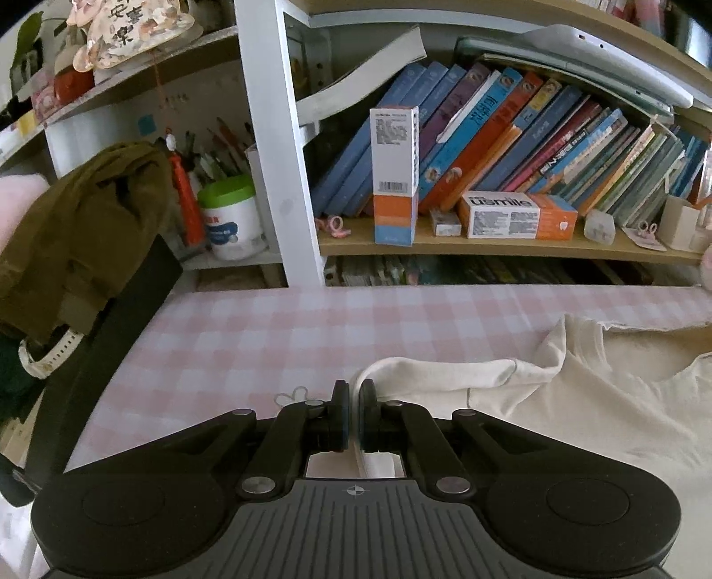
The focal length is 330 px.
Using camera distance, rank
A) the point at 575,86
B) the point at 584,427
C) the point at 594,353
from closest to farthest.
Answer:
the point at 584,427
the point at 594,353
the point at 575,86

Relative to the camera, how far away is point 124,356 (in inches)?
11.64

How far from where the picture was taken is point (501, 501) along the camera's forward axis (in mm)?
52

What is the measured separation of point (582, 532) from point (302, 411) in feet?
0.262

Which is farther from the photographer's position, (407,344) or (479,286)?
(479,286)

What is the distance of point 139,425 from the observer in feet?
0.758

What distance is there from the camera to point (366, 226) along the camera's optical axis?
391mm

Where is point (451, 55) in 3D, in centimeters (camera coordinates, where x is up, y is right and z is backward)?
(29.1, 11.0, -29.5)

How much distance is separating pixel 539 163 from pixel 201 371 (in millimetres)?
441

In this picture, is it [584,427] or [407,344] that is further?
[407,344]

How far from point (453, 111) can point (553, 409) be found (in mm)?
318

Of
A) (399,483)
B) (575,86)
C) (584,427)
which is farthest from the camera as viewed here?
(575,86)

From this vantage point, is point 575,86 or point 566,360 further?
point 575,86

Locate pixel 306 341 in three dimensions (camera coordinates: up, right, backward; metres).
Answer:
(-0.032, -0.046, -0.301)

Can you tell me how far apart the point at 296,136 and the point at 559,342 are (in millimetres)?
293

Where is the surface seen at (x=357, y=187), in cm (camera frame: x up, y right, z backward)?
(14.2, 0.1, -38.1)

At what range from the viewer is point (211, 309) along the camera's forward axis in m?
0.352

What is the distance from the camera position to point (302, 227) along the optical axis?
328 millimetres

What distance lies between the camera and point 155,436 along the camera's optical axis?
0.734ft

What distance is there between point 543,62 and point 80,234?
500 millimetres

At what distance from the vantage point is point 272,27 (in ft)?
0.665

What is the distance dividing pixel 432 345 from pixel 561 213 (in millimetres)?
230

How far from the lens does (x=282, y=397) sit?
0.834 ft
